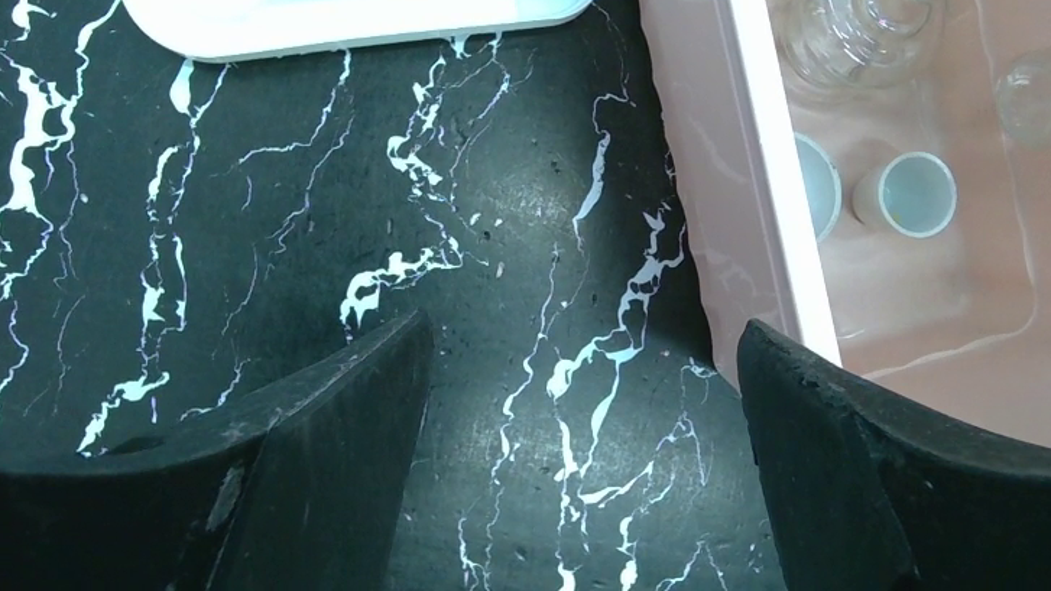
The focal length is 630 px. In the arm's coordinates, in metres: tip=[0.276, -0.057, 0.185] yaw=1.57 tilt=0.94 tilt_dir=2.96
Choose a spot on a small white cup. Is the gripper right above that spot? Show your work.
Small white cup: pixel (905, 197)
Going straight down, the gripper lands at: (509, 300)
Error right in the picture ≈ 0.207 m
Error up in the picture ≈ 0.056 m
Picture right, in the arm's axes = (cos(yaw), sin(yaw)) = (cos(1.57), sin(1.57)) = (0.001, 1.000)
Picture up, in the arm's axes = (-sin(yaw), cos(yaw)) = (-1.000, 0.001)
Move = error right × picture right + error up × picture up = 0.207 × (0.001, 1.000) + 0.056 × (-1.000, 0.001) = (-0.056, 0.207) m
New position = tip + move = (0.276, -0.057) + (-0.056, 0.207) = (0.220, 0.150) m
Length of the move = √((-0.056)² + 0.207²) = 0.214 m
Lined up (within 0.02 m)? 0.214 ≥ 0.02, so no
